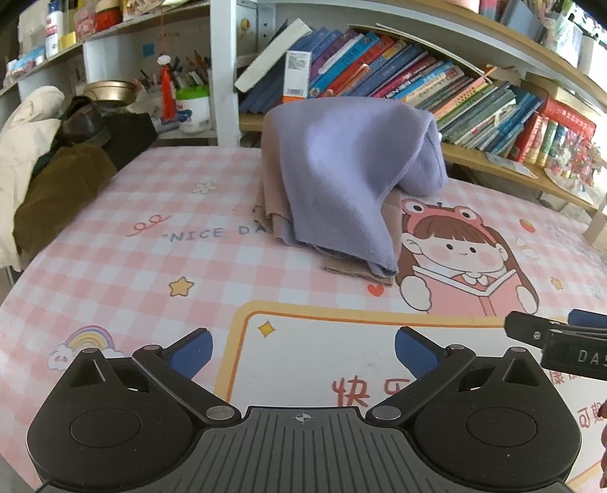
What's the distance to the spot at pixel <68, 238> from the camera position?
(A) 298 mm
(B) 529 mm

(A)

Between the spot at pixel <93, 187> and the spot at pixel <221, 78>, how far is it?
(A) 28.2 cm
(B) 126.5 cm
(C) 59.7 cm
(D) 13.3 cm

(A)

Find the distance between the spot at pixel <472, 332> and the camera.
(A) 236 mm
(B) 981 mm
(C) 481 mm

(A)

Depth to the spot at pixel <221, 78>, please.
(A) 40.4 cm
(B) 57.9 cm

(A)

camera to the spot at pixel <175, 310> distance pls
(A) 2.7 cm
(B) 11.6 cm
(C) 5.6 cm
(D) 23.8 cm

(D)

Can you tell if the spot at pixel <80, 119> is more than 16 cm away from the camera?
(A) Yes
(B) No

(A)

